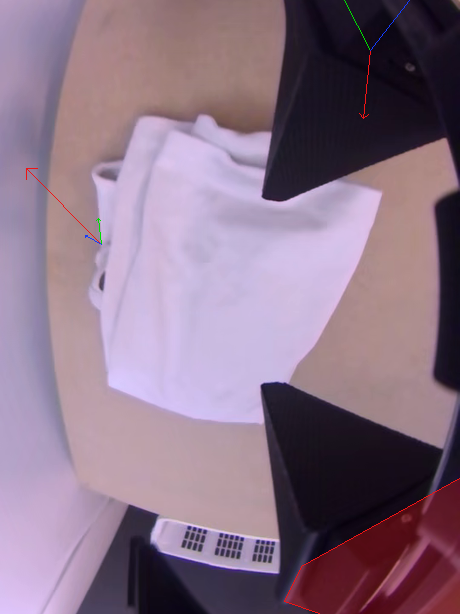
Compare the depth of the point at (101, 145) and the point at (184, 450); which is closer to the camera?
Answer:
the point at (101, 145)
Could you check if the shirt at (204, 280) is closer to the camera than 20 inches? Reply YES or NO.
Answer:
YES
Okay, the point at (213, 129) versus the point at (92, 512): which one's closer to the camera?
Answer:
the point at (213, 129)
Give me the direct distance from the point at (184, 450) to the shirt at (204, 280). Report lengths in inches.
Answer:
12 inches
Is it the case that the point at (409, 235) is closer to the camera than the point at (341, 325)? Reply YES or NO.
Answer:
YES
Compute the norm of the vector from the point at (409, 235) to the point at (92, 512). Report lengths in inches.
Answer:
43 inches
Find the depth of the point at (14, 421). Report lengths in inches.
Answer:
13 inches
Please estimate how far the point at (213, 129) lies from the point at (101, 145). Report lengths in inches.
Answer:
5 inches
